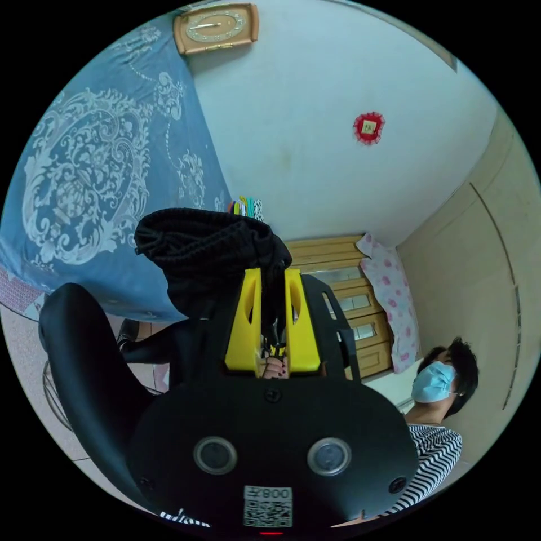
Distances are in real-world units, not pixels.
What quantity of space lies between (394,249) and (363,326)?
6.388 feet

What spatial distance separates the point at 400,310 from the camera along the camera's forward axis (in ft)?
7.096

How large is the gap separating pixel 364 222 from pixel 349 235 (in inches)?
15.86

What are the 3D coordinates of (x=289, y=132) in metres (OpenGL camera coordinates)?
(0.150, 1.240, -1.042)

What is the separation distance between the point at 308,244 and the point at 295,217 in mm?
640

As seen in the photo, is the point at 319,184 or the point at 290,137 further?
the point at 319,184

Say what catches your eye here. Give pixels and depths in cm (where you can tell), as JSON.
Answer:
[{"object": "wall clock", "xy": [217, 25]}, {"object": "blue patterned bedspread", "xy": [90, 180]}, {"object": "wooden dresser", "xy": [344, 293], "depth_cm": 238.6}, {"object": "black pants", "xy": [208, 248]}]

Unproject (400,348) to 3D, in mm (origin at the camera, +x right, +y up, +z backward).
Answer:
(2066, -1173, -1891)

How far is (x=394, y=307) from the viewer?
218.0 cm

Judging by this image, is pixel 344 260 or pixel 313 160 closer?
pixel 313 160

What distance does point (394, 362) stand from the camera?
1.804m

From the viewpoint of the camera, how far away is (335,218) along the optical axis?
2.227 m

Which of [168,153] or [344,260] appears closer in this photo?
[168,153]

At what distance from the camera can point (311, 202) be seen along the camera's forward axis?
1901 mm

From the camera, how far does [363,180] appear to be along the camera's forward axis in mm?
1549

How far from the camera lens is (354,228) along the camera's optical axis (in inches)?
97.66

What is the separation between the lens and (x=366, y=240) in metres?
2.552

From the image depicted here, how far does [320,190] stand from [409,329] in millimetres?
2643
